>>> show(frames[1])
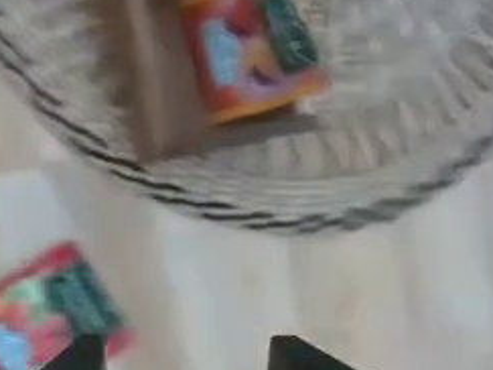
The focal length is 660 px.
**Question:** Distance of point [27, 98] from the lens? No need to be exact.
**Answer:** 13 inches

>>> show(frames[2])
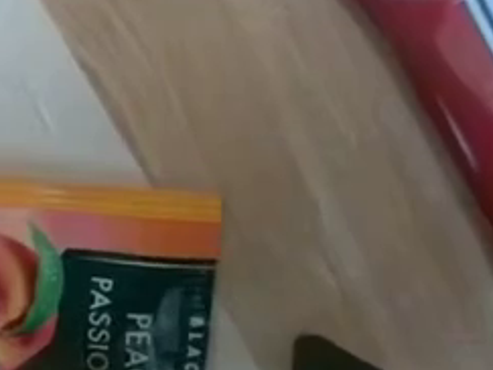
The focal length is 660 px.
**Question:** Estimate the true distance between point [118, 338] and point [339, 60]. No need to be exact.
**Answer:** 2 inches

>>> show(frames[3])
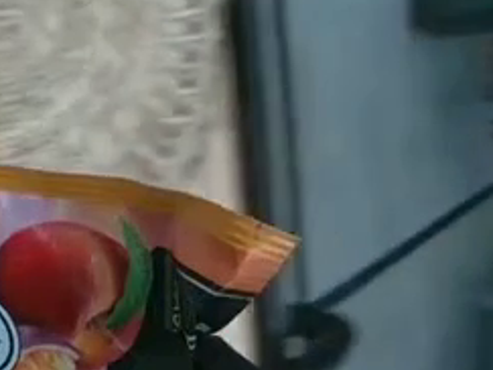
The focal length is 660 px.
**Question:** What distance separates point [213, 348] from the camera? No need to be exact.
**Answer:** 4 inches

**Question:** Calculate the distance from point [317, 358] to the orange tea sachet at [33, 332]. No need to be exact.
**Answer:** 17 inches

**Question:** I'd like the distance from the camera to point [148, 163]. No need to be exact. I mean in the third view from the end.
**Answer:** 14 inches

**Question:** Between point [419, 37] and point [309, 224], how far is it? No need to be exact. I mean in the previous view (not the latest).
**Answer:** 1 inch

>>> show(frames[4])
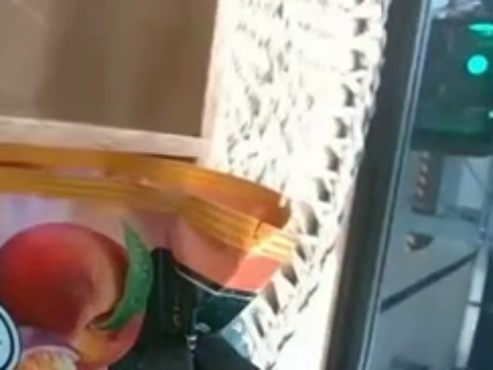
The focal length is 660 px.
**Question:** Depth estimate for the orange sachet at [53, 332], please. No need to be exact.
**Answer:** 4 inches

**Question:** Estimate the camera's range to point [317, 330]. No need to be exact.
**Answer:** 15 inches

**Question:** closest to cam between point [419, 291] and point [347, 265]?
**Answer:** Point [347, 265]

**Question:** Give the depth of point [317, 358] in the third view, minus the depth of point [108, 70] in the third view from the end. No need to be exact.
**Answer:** 17 inches

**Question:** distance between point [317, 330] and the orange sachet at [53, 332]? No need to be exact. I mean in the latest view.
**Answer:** 11 inches

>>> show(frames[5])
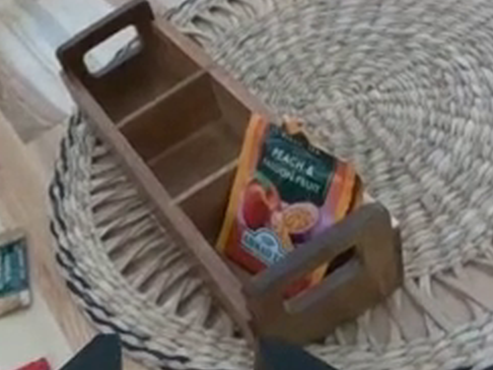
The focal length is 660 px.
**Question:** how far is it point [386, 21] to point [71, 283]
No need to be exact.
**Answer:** 11 inches

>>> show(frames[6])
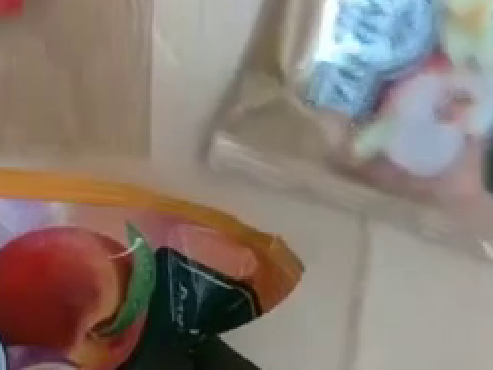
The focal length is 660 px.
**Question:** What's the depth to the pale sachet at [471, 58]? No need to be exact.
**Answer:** 5 inches

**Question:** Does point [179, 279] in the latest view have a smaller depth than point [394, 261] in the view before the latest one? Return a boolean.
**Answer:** True

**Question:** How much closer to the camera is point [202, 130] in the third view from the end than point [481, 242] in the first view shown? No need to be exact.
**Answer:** 12 inches

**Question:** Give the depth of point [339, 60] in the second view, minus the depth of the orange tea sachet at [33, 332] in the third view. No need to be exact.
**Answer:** -1 inch

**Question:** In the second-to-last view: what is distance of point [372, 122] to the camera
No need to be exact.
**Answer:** 16 inches

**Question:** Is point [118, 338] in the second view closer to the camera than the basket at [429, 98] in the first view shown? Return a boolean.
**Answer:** True

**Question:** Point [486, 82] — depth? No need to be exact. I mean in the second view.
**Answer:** 3 inches

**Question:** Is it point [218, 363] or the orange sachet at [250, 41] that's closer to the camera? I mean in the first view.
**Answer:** The orange sachet at [250, 41]

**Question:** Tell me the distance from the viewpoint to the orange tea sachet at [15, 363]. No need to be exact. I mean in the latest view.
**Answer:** 4 inches

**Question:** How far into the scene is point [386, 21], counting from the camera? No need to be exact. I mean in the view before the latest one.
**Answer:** 19 inches

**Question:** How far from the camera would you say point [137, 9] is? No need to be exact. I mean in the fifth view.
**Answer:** 17 inches

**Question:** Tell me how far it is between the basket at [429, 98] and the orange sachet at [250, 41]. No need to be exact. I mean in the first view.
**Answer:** 6 inches

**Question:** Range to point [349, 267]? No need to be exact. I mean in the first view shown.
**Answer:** 16 inches

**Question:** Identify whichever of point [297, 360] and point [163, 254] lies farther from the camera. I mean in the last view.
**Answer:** Point [297, 360]

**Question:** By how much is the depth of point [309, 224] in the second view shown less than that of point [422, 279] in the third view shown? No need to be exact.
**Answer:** 110 inches

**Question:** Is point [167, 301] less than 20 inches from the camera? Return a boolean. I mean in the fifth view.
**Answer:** True

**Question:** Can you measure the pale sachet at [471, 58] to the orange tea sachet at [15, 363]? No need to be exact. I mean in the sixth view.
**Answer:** 4 inches

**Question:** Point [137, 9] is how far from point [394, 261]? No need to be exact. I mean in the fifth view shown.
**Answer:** 9 inches

